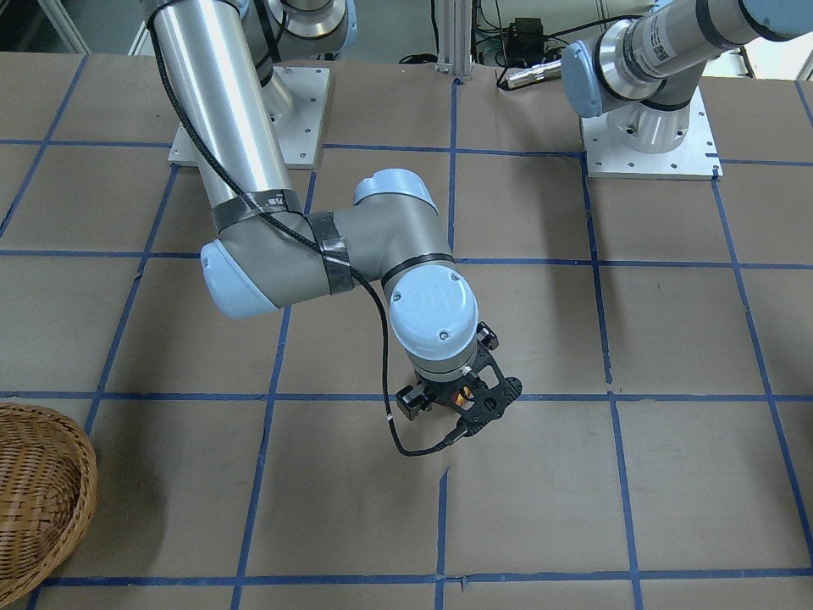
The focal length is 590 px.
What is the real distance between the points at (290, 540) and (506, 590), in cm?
27.9
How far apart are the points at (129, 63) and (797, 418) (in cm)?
136.6
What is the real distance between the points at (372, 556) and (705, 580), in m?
0.42
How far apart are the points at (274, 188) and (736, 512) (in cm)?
69.7
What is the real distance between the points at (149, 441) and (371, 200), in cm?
50.7
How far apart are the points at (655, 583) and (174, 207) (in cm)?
94.1
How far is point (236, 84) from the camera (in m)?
0.53
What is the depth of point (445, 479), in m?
0.80
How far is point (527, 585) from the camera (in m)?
0.74
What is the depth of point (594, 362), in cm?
89.6
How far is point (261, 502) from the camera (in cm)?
76.9
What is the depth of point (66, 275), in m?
0.92
